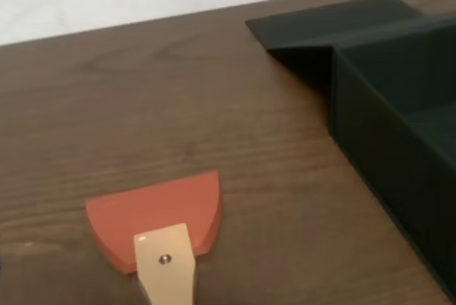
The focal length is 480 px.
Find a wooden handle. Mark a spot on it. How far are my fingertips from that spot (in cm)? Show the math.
Where the fingertips would meet: pixel (222, 251), depth ≈ 9.5 cm
Wooden handle: pixel (162, 244), depth ≈ 28.8 cm
Forward = object depth − fingertip depth = 28.8 − 9.5 = 19.3 cm
Right of the fingertips ≈ -3.8 cm
Down from the fingertips ≈ 6.4 cm
Straight-line distance = √(forward² + right² + down²) = √(19.3² + (-3.8)² + 6.4²) = 20.7 cm
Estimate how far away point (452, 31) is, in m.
0.365
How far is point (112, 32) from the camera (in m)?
0.590
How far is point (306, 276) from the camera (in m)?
0.277
